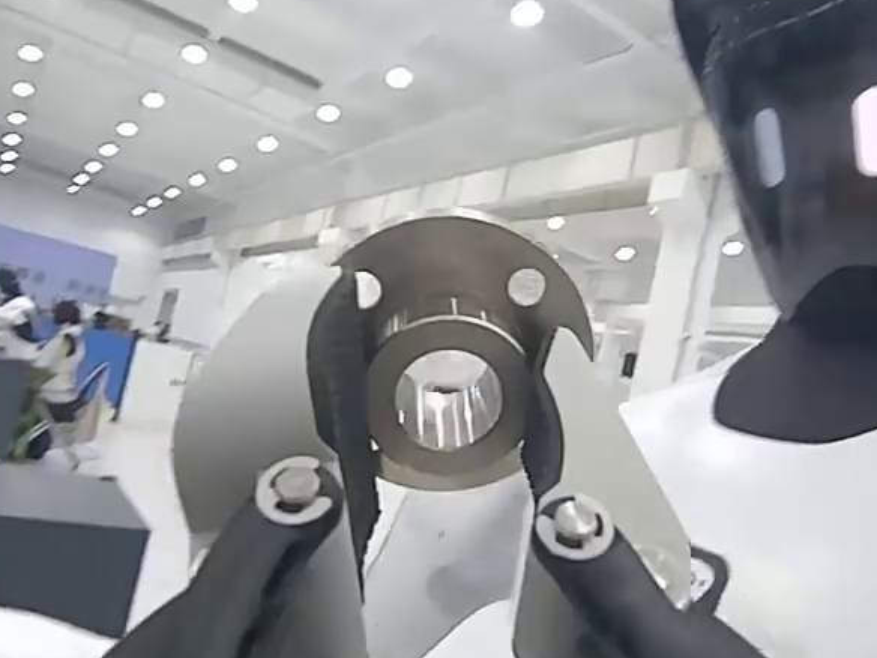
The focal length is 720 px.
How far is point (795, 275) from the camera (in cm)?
36.6
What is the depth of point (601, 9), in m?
5.212
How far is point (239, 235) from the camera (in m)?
8.011
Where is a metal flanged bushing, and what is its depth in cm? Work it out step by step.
Position in the image: (472, 302)
Edge pixels: (450, 213), (497, 478)
Apparent size = sqrt((497 - 450)^2 + (478 - 213)^2) = 269 px
Real size: about 5.2 cm
Depth = focal length * real size / apparent size = 720 * 5.2 / 269 = 13.9 cm
